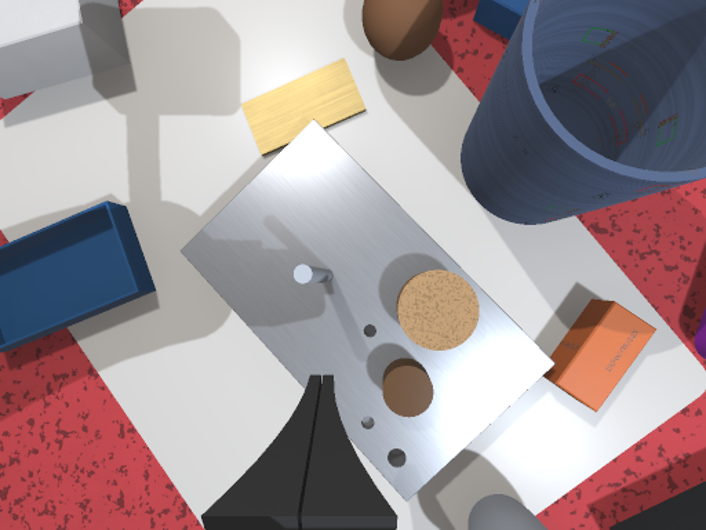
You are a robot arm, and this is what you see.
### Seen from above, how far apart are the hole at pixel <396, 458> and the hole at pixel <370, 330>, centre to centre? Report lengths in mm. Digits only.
65

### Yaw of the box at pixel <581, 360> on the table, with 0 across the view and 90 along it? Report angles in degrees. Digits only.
55

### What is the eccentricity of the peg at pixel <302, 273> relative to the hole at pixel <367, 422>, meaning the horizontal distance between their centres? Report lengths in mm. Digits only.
78

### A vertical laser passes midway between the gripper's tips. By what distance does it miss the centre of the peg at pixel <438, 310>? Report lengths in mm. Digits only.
48

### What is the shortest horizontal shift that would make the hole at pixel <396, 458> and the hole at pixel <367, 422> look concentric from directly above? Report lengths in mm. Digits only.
23

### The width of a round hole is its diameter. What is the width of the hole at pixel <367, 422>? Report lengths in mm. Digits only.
7

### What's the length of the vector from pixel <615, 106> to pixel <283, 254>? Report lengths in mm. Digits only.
185

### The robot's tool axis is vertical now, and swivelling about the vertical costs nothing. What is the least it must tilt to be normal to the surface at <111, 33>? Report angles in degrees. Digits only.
90

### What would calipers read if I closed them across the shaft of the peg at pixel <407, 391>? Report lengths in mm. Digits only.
24

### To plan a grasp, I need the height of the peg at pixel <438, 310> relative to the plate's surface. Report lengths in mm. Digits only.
20

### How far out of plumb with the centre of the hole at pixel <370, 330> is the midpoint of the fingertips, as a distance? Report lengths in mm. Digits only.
14

